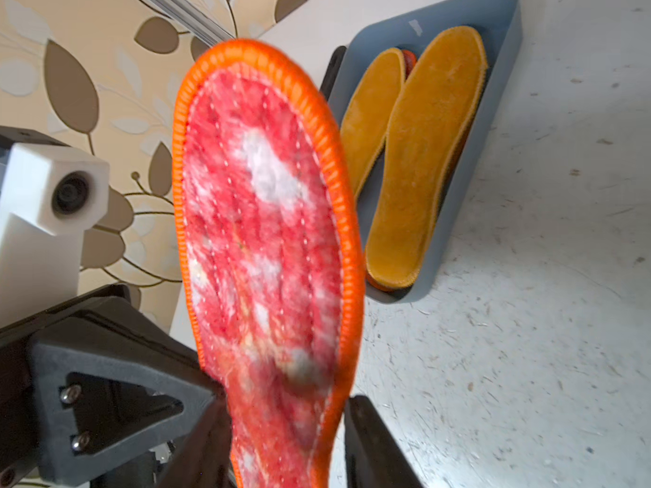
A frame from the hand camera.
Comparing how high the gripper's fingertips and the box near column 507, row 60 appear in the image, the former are lower.
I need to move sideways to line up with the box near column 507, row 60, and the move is 18.8cm to the right.
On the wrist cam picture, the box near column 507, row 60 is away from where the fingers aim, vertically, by 9.4cm up.
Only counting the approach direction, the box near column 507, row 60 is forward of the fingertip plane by 23.9cm.
